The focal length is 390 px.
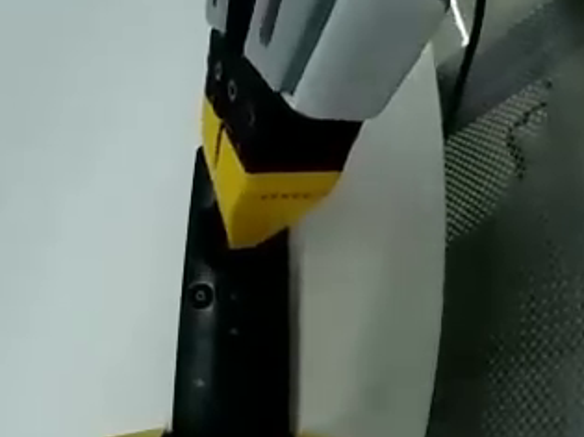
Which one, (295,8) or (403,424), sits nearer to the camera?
(295,8)

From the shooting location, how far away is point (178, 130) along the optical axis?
177mm

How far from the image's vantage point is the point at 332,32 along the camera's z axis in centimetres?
5.7

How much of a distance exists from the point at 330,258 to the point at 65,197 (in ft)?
0.39

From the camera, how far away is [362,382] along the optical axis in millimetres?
136

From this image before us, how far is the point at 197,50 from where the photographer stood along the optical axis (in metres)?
0.21

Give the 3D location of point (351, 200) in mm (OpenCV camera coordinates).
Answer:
(26, -8, 173)

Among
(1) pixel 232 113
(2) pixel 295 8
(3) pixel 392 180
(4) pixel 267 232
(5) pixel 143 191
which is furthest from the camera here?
(3) pixel 392 180

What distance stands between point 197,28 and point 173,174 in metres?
0.11

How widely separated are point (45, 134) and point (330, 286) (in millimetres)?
155

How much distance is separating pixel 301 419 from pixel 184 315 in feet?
0.18

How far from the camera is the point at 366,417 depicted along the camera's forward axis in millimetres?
130

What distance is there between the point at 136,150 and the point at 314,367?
0.399 feet

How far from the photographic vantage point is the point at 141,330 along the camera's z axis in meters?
0.13

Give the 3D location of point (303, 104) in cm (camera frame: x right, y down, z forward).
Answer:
(0.2, -2.1, 6.9)

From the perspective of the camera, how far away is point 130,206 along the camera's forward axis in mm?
155

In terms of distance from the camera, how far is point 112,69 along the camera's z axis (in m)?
0.19

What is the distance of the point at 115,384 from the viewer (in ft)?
0.40

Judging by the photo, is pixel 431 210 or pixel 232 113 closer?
pixel 232 113

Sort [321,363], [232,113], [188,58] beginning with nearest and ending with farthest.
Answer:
[232,113] < [321,363] < [188,58]

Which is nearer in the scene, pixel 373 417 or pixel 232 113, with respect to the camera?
pixel 232 113

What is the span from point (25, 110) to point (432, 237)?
219 mm

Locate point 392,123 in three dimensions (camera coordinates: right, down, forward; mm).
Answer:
(54, -50, 201)
